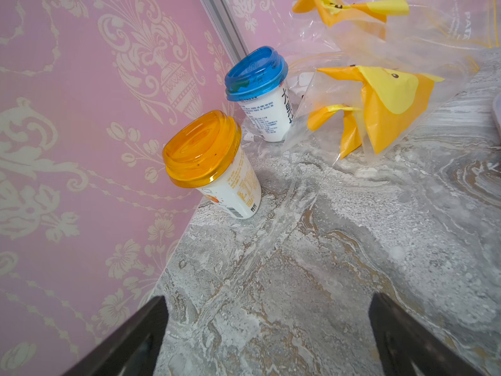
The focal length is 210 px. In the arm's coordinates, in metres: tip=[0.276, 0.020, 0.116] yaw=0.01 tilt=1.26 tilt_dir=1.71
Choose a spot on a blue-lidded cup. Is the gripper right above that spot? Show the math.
Blue-lidded cup: at (256, 86)
Spot straight below the gripper: (322, 346)
Offset right in the image: about -0.020 m
Offset up in the image: about 0.249 m
Image right, in the arm's axes = (cos(yaw), sin(yaw)) = (cos(0.01), sin(0.01)) = (1.000, 0.010)
Image up, in the arm's axes = (-sin(yaw), cos(yaw)) = (-0.010, 1.000)
Move = offset right * image right + offset up * image up = -0.020 * (1.000, 0.010) + 0.249 * (-0.010, 1.000) = (-0.022, 0.249) m
Target = tip + move = (0.276, 0.020) + (-0.022, 0.249) = (0.254, 0.269) m
Distance to move = sqrt((-0.022)^2 + 0.249^2) = 0.250 m
Lined up (within 0.02 m)? 0.250 >= 0.02, so no
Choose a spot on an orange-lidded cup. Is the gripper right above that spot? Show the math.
Orange-lidded cup: at (208, 163)
Spot straight below the gripper: (322, 346)
Offset right in the image: about -0.065 m
Offset up in the image: about 0.125 m
Image right, in the arm's axes = (cos(yaw), sin(yaw)) = (cos(0.01), sin(0.01)) = (1.000, 0.010)
Image up, in the arm's axes = (-sin(yaw), cos(yaw)) = (-0.010, 1.000)
Move = offset right * image right + offset up * image up = -0.065 * (1.000, 0.010) + 0.125 * (-0.010, 1.000) = (-0.066, 0.124) m
Target = tip + move = (0.276, 0.020) + (-0.066, 0.124) = (0.210, 0.144) m
Distance to move = sqrt((-0.066)^2 + 0.124^2) = 0.140 m
Lined up (within 0.02 m)? 0.140 >= 0.02, so no
